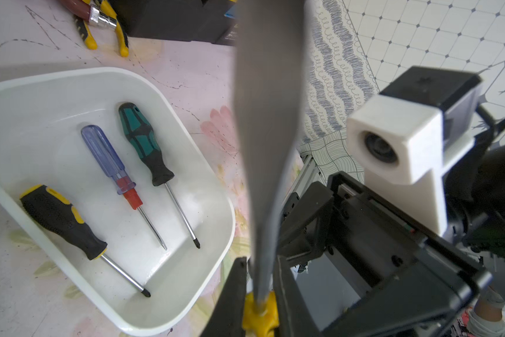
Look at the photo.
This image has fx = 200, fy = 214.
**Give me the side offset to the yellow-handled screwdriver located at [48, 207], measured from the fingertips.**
left by 7.5 inches

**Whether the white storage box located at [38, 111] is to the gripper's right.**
no

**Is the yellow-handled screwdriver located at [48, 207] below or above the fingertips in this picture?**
above

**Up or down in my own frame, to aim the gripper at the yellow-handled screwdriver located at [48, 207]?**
down

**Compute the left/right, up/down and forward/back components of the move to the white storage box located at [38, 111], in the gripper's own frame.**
left by 8.6 inches, then up by 1.5 inches, then forward by 5.1 inches

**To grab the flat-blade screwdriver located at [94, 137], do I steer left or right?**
left

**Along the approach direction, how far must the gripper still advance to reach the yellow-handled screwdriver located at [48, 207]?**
around 3.0 inches

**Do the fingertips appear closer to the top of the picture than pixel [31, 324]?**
yes

